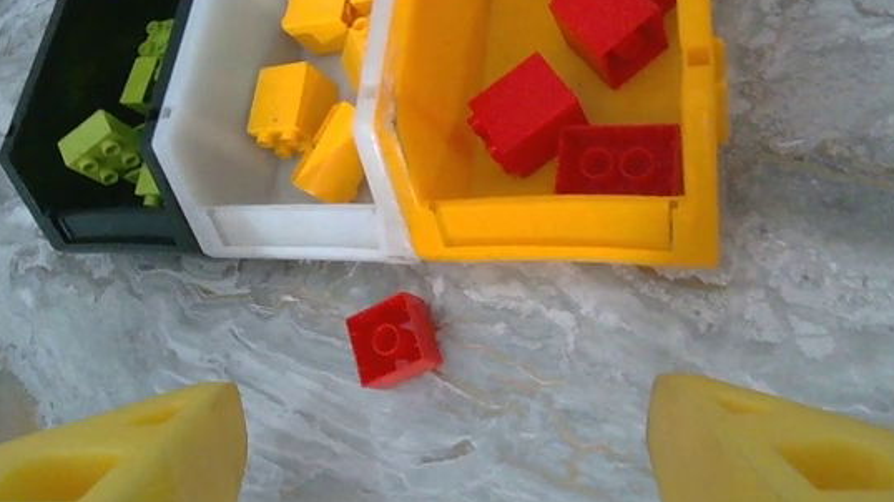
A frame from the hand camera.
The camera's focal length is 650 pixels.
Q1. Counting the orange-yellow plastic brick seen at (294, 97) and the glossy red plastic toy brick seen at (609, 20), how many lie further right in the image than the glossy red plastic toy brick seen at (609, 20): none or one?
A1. none

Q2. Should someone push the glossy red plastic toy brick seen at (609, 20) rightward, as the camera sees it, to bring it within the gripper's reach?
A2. no

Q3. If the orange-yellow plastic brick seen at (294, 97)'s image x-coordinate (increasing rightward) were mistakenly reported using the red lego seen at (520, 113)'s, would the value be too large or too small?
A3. too large

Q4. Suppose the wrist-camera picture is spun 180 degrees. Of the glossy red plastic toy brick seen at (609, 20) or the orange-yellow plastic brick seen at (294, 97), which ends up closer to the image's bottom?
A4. the glossy red plastic toy brick

